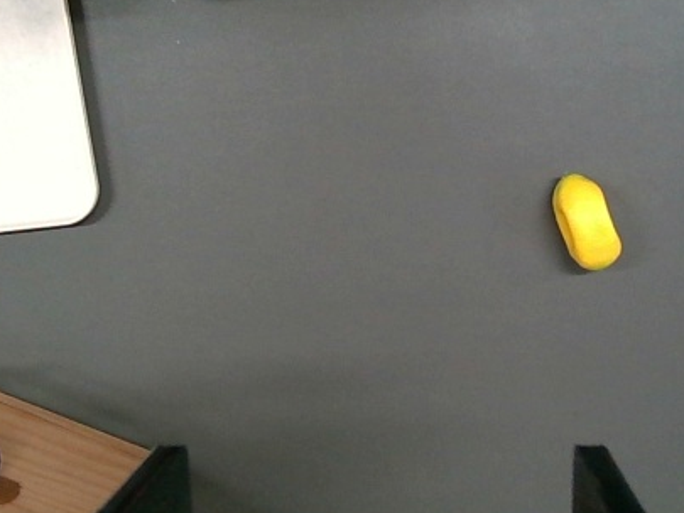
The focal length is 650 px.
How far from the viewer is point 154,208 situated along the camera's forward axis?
0.621 metres

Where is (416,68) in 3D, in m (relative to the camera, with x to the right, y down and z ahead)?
(0.066, -0.167, 0.567)

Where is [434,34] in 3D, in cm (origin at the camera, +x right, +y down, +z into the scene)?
(8.2, -19.5, 56.0)

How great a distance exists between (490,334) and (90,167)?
1.312 feet

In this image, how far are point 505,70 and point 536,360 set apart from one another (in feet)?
0.878

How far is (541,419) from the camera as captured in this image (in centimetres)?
60.6

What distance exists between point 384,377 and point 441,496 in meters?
0.134

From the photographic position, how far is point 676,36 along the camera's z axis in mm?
532

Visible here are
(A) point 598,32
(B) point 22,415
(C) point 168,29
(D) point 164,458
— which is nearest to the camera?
(D) point 164,458

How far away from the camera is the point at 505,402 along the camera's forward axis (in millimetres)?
608

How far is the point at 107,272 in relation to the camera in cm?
63.8

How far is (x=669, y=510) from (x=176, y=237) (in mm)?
539

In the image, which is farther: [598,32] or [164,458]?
[598,32]

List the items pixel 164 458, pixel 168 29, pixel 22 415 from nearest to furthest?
pixel 164 458 → pixel 168 29 → pixel 22 415

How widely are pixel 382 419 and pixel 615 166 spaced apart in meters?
0.320

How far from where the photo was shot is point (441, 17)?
55.6 cm

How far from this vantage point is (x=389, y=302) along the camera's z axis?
60.6cm

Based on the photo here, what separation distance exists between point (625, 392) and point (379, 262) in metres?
0.263

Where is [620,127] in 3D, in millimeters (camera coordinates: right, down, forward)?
(247, -115, 550)

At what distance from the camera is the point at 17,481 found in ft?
1.939

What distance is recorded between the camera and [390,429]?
627 millimetres

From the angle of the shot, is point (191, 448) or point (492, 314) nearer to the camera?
point (492, 314)
